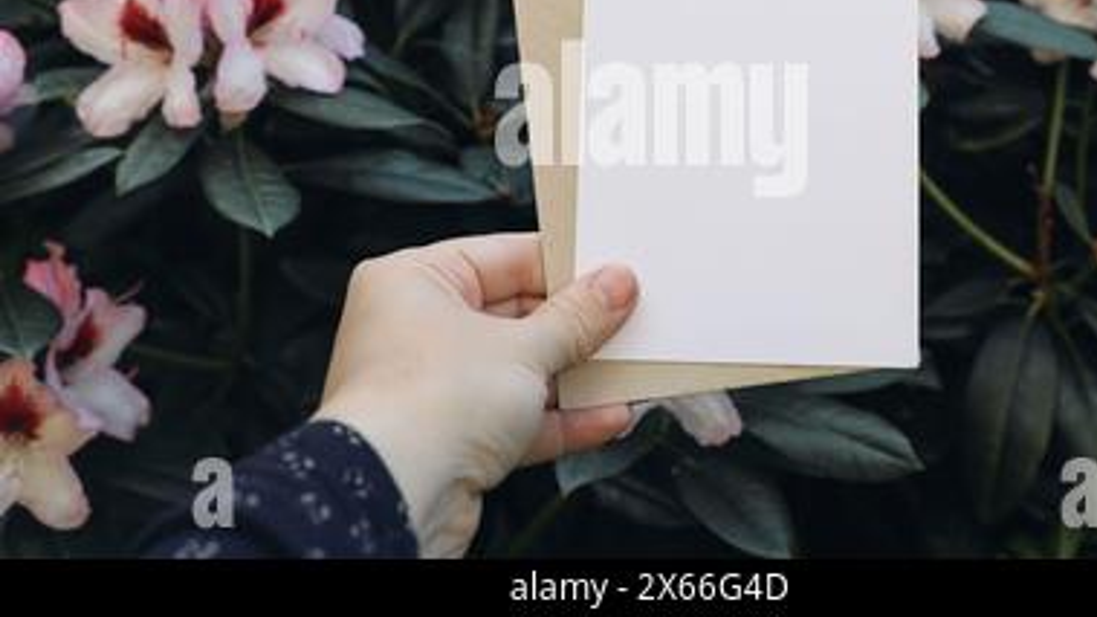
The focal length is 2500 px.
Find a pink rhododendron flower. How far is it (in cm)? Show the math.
Position in the image: (233, 13)
Opposite edges: (79, 47), (337, 1)
Span in pixels = sqrt((337 - 79)**2 + (47 - 1)**2) = 262 px
Actual span ~ 11.4 cm
Depth = focal length * actual span / span in pixels = 2500 * 11.4 / 262 = 108.8 cm
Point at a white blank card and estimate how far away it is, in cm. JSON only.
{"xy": [751, 123], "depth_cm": 93.5}
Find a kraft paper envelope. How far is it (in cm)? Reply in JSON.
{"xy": [554, 183], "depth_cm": 93.1}
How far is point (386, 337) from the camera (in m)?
0.929
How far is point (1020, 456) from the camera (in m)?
1.174
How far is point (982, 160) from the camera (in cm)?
126.0
